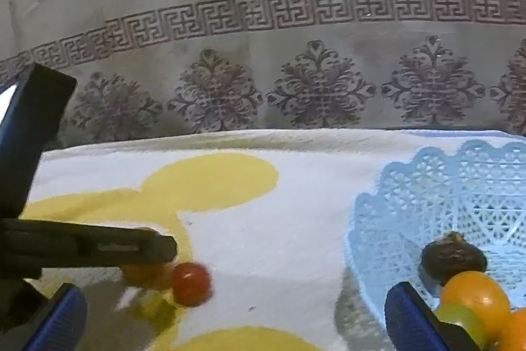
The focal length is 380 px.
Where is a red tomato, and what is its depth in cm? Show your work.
Pixel: (191, 279)
Edges: (191, 262), (191, 306)
Apparent size = 306 - 262 = 44 px
True size: about 2.9 cm
Distance from the camera = focal length * true size / apparent size = 380 * 2.9 / 44 = 25.0 cm
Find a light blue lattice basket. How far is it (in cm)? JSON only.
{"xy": [518, 205], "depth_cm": 21.4}
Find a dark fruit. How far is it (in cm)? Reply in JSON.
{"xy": [447, 257], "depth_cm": 18.0}
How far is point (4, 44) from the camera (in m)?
0.53
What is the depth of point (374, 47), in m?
0.44
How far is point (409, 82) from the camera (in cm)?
44.7
